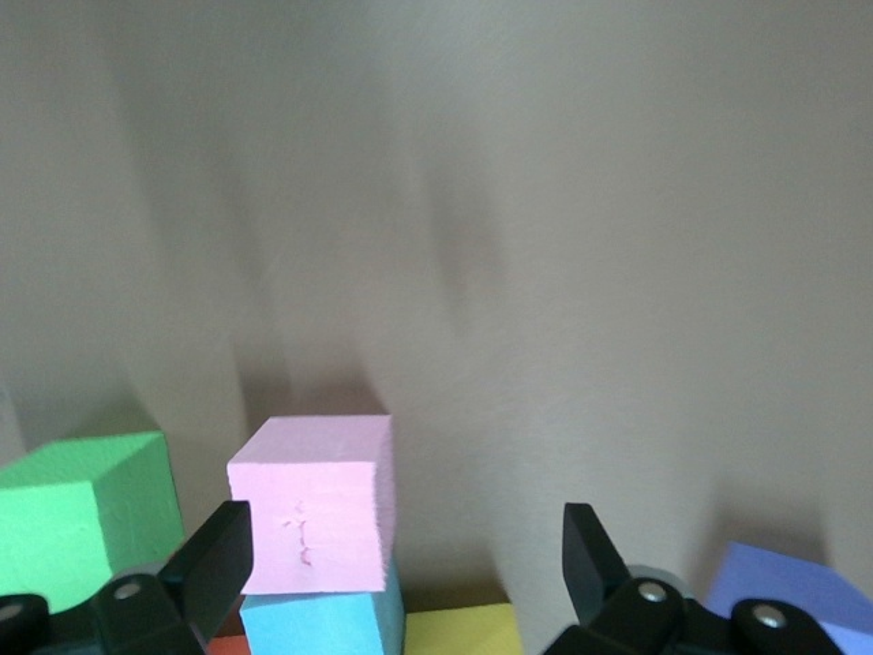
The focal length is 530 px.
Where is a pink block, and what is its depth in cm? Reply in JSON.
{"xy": [314, 476], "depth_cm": 21.7}
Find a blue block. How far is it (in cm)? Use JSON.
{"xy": [287, 624], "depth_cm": 22.7}
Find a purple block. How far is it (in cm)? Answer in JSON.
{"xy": [753, 572], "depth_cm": 26.5}
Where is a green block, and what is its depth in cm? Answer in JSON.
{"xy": [89, 505], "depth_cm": 22.0}
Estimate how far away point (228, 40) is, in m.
0.243
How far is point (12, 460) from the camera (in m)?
0.278
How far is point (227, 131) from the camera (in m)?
0.250
